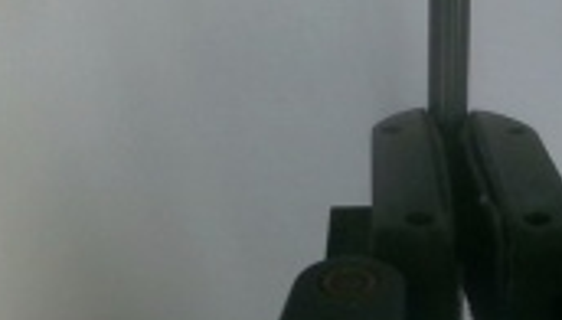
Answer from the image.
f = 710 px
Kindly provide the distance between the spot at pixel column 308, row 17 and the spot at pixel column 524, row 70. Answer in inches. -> 2.2 inches
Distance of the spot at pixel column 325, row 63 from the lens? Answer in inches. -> 7.0 inches
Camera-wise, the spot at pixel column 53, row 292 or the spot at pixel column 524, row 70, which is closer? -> the spot at pixel column 524, row 70
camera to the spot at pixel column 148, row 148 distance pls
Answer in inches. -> 7.4 inches
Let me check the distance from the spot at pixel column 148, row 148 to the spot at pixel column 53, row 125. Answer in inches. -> 1.0 inches
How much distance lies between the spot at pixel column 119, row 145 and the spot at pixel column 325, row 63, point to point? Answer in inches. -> 2.3 inches
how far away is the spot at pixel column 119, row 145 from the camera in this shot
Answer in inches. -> 7.5 inches
